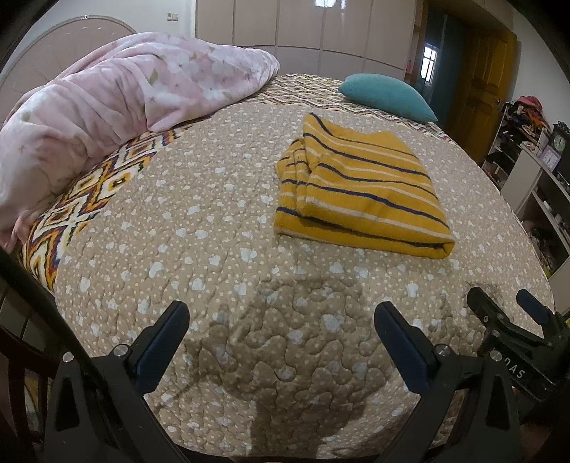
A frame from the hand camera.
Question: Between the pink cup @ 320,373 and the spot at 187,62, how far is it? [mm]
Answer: pink cup not visible

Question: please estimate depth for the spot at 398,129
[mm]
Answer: 527

